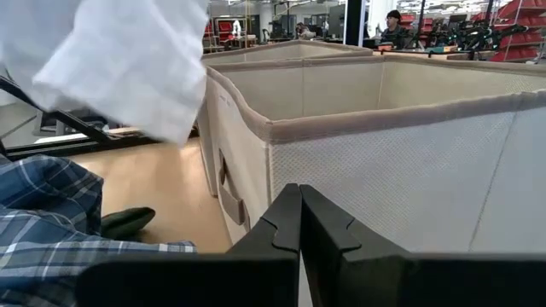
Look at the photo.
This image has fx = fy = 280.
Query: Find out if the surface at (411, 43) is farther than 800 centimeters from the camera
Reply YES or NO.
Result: NO
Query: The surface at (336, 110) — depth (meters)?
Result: 0.440 meters
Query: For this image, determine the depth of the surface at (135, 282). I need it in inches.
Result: 1.3 inches
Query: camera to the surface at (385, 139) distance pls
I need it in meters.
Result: 0.133 meters
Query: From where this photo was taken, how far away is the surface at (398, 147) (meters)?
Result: 0.137 meters
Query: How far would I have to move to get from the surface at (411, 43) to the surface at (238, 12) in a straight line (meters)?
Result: 2.700 meters
